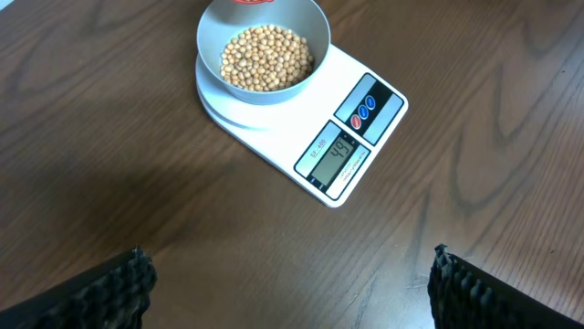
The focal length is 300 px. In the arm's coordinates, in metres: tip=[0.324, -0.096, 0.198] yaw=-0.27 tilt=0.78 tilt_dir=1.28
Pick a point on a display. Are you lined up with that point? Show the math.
Display: pixel (335, 158)
Spot straight below the gripper: (286, 265)
Offset right in the image ~ 0.048 m
Offset up in the image ~ 0.106 m
Image right, in the arm's axes = (cos(yaw), sin(yaw)) = (cos(-0.27), sin(-0.27)) = (0.964, -0.267)
Image up, in the arm's axes = (-sin(yaw), cos(yaw)) = (0.267, 0.964)
Move = offset right * image right + offset up * image up = 0.048 * (0.964, -0.267) + 0.106 * (0.267, 0.964) = (0.075, 0.089) m
Target = tip + move = (0.324, -0.096) + (0.075, 0.089) = (0.399, -0.007) m
Length of the move = sqrt(0.075**2 + 0.089**2) = 0.116 m
Lined up (within 0.02 m)? 0.116 >= 0.02, so no
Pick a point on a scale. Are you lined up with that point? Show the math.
Scale: pixel (319, 133)
Spot straight below the gripper: (286, 265)
Offset right in the image ~ 0.031 m
Offset up in the image ~ 0.130 m
Image right, in the arm's axes = (cos(yaw), sin(yaw)) = (cos(-0.27), sin(-0.27)) = (0.964, -0.267)
Image up, in the arm's axes = (-sin(yaw), cos(yaw)) = (0.267, 0.964)
Move = offset right * image right + offset up * image up = 0.031 * (0.964, -0.267) + 0.130 * (0.267, 0.964) = (0.065, 0.117) m
Target = tip + move = (0.324, -0.096) + (0.065, 0.117) = (0.389, 0.021) m
Length of the move = sqrt(0.065**2 + 0.117**2) = 0.134 m
Lined up (within 0.02 m)? 0.134 >= 0.02, so no
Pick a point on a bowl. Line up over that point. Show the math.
Bowl: pixel (230, 16)
Spot straight below the gripper: (286, 265)
Offset right in the image ~ -0.062 m
Offset up in the image ~ 0.234 m
Image right, in the arm's axes = (cos(yaw), sin(yaw)) = (cos(-0.27), sin(-0.27)) = (0.964, -0.267)
Image up, in the arm's axes = (-sin(yaw), cos(yaw)) = (0.267, 0.964)
Move = offset right * image right + offset up * image up = -0.062 * (0.964, -0.267) + 0.234 * (0.267, 0.964) = (0.003, 0.242) m
Target = tip + move = (0.324, -0.096) + (0.003, 0.242) = (0.327, 0.146) m
Length of the move = sqrt(0.003**2 + 0.242**2) = 0.242 m
Lined up already (within 0.02 m)? 0.242 >= 0.02, so no
